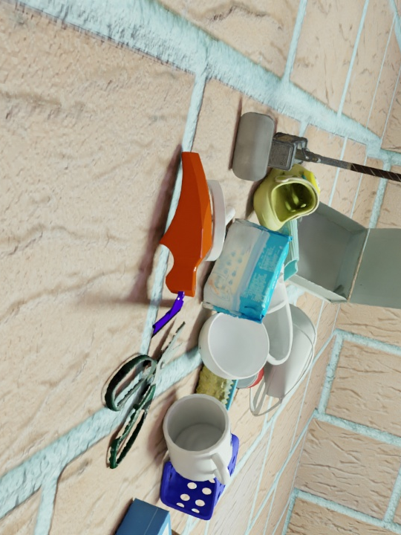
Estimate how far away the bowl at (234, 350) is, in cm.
99.6
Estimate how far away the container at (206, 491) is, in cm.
104.5
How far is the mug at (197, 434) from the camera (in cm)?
95.0
